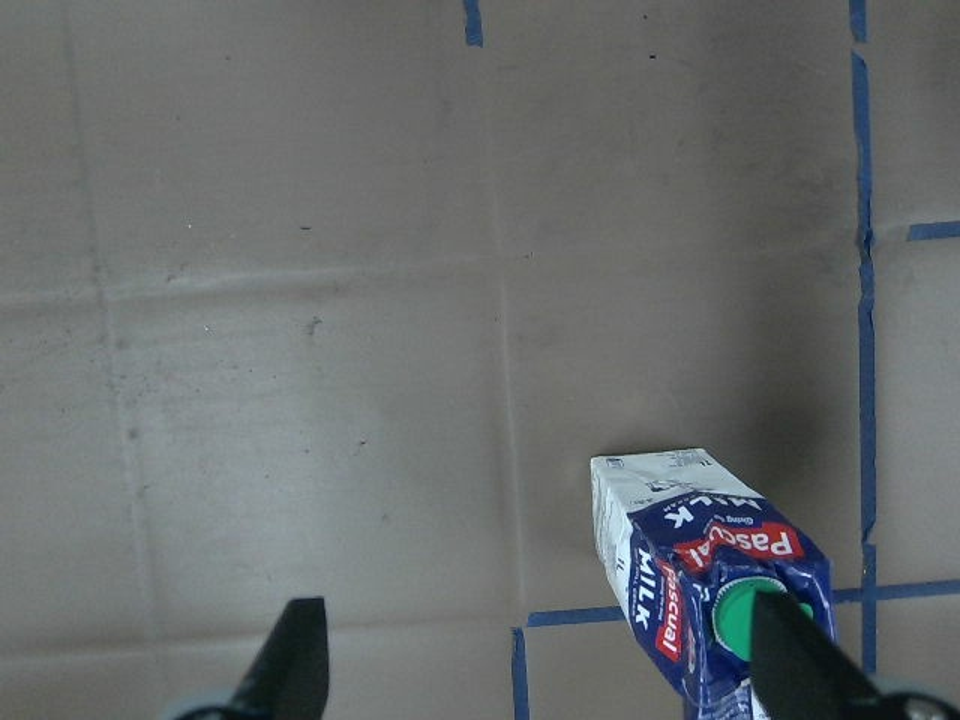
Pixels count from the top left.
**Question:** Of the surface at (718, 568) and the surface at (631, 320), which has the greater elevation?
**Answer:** the surface at (718, 568)

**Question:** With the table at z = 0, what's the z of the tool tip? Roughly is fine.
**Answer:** 289 millimetres

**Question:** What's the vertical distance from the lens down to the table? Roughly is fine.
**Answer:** 441 millimetres

